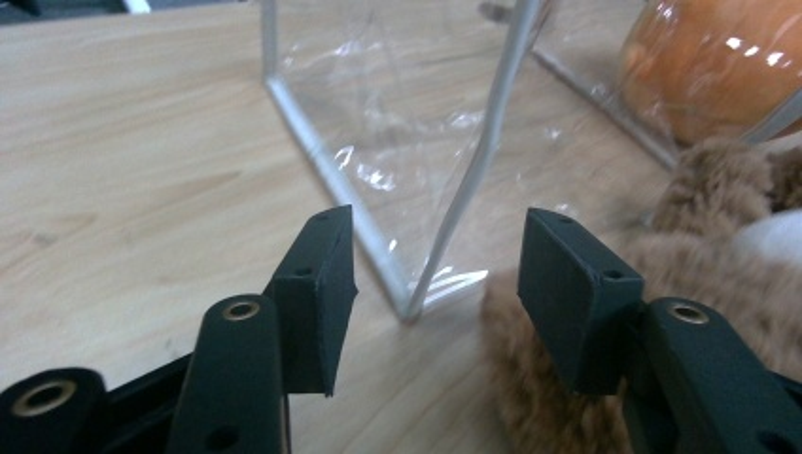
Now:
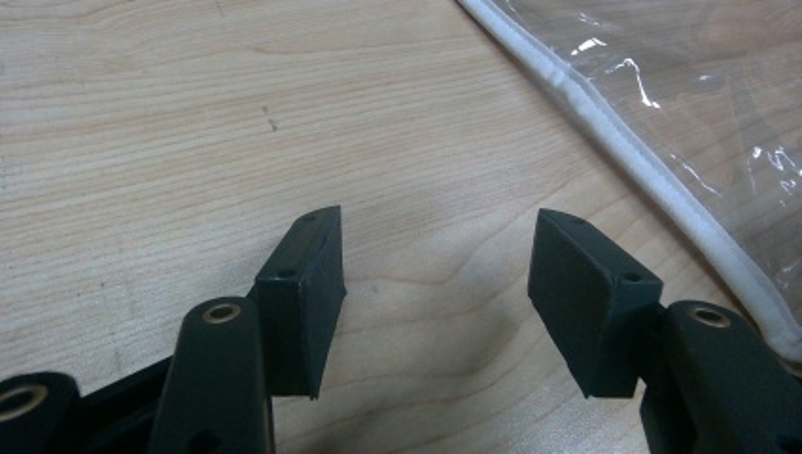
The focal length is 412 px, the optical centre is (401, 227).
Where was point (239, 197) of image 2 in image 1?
hidden
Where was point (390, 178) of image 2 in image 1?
hidden
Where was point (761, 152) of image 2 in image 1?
hidden
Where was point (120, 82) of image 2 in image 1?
[38, 334]
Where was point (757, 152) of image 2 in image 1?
hidden
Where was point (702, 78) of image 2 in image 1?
hidden
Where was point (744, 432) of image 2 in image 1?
on the gripper
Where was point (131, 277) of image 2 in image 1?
out of view
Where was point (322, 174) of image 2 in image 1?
hidden
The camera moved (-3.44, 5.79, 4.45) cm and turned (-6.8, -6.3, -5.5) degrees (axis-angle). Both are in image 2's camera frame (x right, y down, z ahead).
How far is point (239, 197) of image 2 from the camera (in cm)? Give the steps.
In image 1: hidden, so can't triangulate
Depth ≈ 12.1 cm
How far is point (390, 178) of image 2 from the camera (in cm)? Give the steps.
In image 1: hidden, so can't triangulate
Depth ≈ 13.2 cm
